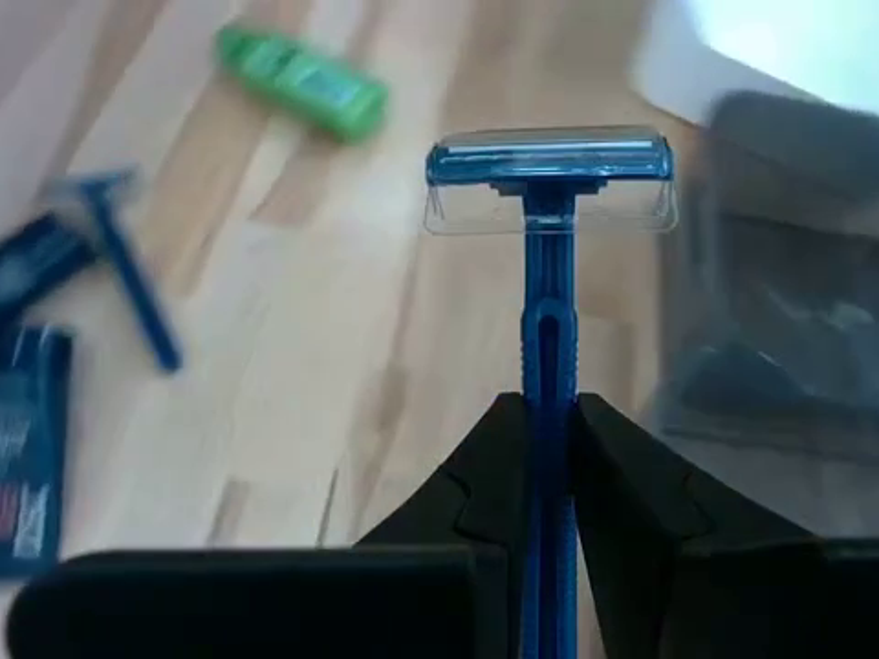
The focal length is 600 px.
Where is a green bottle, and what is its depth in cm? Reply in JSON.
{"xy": [292, 74], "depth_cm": 32.0}
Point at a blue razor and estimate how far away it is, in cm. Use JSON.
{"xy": [548, 171], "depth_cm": 9.6}
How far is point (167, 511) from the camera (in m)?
0.246
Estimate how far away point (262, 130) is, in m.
0.333
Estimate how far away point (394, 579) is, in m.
0.033
